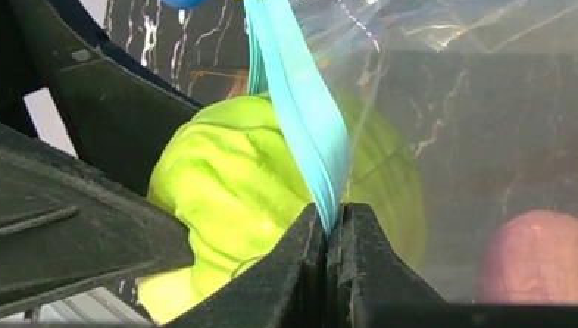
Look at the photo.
Prompt: What's the z-distance of the point at [547, 87] from the camera?
[A] 14.3 inches [B] 8.7 inches
Response: [B] 8.7 inches

Prompt: Give me the depth of the point at [141, 178].
[A] 17.9 inches [B] 10.1 inches [C] 31.5 inches
Response: [B] 10.1 inches

Prompt: Say the depth of the point at [396, 68].
[A] 1.9 inches [B] 15.9 inches [C] 3.9 inches [D] 7.9 inches
Response: [D] 7.9 inches

